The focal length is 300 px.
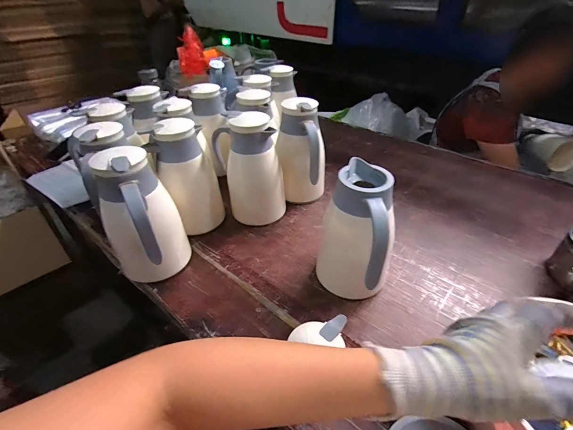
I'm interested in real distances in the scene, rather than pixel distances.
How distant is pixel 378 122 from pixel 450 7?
78.0cm

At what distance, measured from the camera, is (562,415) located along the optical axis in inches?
8.04

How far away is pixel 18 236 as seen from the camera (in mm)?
1067

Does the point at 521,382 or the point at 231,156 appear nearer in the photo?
the point at 521,382

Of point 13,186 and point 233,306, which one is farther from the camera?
point 13,186

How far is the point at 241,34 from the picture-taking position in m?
2.438

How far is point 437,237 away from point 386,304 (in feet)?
0.841

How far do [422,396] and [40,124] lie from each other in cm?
144.9

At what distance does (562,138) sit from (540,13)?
1.687ft

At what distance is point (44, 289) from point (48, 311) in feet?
0.270

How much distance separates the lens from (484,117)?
1.180 m

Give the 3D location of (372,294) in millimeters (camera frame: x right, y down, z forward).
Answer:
(162, 150, 571)

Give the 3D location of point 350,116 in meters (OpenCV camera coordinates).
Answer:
(0.295, -0.457, 1.401)

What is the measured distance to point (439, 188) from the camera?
900 mm

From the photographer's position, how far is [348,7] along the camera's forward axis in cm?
177.7

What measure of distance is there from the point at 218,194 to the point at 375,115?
0.934 m

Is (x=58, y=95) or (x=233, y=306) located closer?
(x=233, y=306)

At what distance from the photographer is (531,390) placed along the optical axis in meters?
0.206

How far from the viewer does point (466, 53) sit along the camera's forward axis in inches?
63.51

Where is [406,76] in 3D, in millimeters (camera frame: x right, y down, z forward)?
(766, -883, 1934)

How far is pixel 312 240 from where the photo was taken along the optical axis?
0.705 m

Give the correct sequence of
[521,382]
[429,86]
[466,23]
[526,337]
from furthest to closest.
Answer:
[429,86]
[466,23]
[526,337]
[521,382]

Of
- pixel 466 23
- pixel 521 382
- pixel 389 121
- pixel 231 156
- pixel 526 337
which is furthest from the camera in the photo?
pixel 466 23
